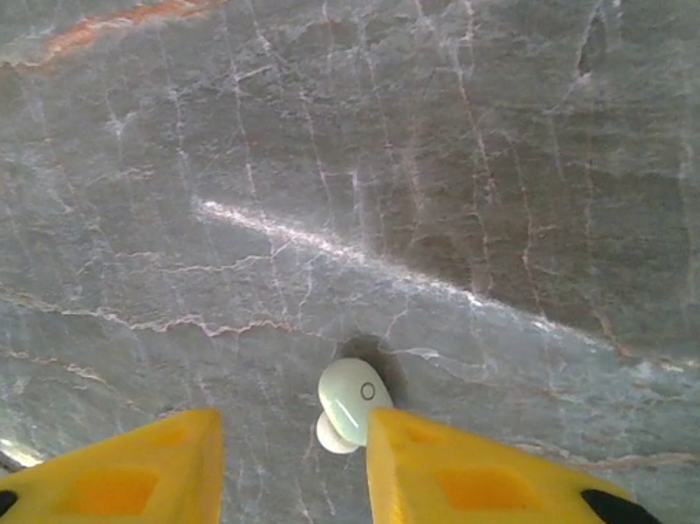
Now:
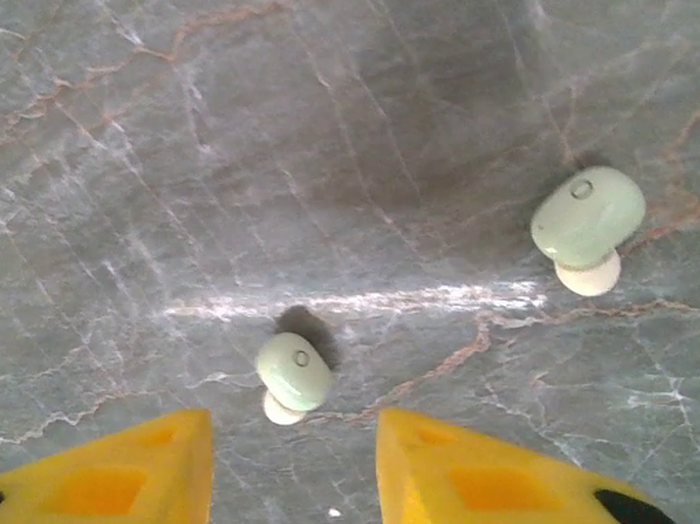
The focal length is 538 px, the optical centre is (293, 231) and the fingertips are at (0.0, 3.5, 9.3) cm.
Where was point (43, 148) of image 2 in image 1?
[340, 0]
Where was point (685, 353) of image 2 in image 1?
out of view
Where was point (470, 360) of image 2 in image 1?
out of view
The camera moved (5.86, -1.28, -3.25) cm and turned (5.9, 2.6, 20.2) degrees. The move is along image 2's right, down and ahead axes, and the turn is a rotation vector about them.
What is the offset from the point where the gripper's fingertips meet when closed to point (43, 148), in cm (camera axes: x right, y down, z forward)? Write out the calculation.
Same point in image 1: (340, 0)
Lens distortion: small
Corrected for the turn = (340, 0) rotated by (-5.9, -2.6, -20.2) degrees = (245, 64)
Disparity in x = 245 - 43 = 202 px
Pixels from centre = 245 - 293 = -48 px
Depth = (focal length × move right - pixels from centre × move ahead) / disparity = (538 × 5.86 - (-48) × (-3.25)) / 202 = (3152.68 - 156) / 202 = 2996.68 / 202 = 14.8 cm
Right of the camera = (x - centre x) × depth / focal length = (43 - 293) × 14.8 / 538 = -6.9 cm
Down from the camera = (y - centre y) × depth / focal length = (148 - 231) × 14.8 / 538 = -2.3 cm
Offset = (right, down, depth) - fingertips = (-6.9, -2.3, 14.8) - (0.0, 3.5, 9.3) = (-6.9, -5.8, 5.5) cm
Between the fingers? no
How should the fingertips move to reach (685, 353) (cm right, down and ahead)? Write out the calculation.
Same point in image 1: out of view, so can't triangulate
Depth ≈ 11.9 cm
Right of the camera = (x - centre x) × depth / focal length = (685 - 293) × 11.9 / 538 = 8.7 cm
Down from the camera = (y - centre y) × depth / focal length = (353 - 231) × 11.9 / 538 = 2.7 cm
Offset = (right, down, depth) - fingertips = (8.7, 2.7, 11.9) - (0.0, 3.5, 9.3) = (8.7, -0.8, 2.6) cm
Between the fingers? no
